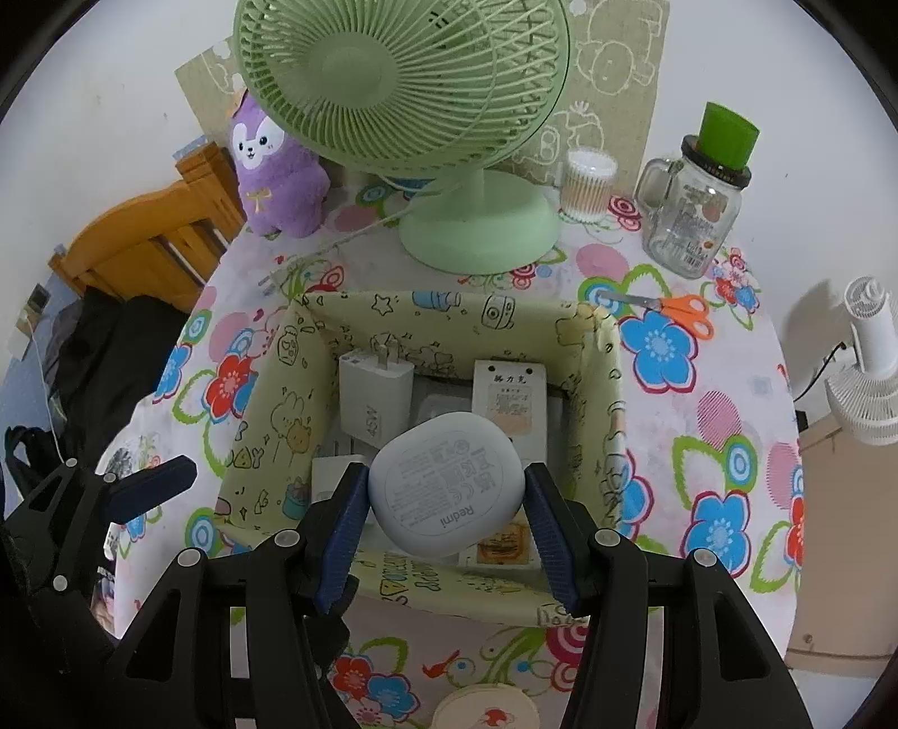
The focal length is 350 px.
How wide does the white rounded earbud case at pixel (447,485) measure? About 51 mm across.
Work out whether the white rounded earbud case at pixel (447,485) or the cotton-swab tub at pixel (587,185) is the more distant one. The cotton-swab tub, by depth.
Which is farther out, the pale yellow printed fabric box at pixel (270,404) or the green desk fan at pixel (477,225)? The green desk fan is the farther one.
What is the distance between the camera and the purple plush at pixel (281,163)? The camera is 298 mm from the purple plush at pixel (281,163).
